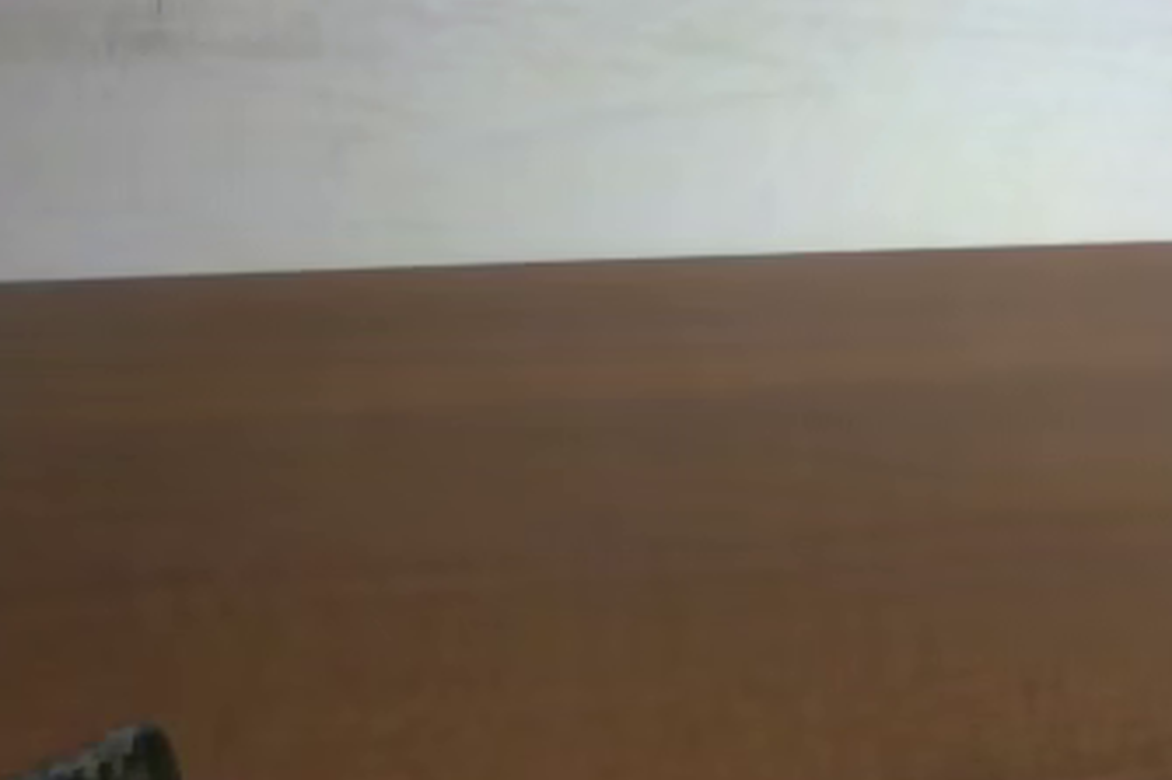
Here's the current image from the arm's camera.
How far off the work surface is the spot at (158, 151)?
66 mm
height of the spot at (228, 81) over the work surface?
100 mm
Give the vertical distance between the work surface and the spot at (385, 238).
16 mm
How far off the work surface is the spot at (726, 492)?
0 mm
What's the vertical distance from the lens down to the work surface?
250 mm
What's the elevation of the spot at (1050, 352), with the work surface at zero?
0 mm
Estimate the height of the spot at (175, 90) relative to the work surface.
96 mm
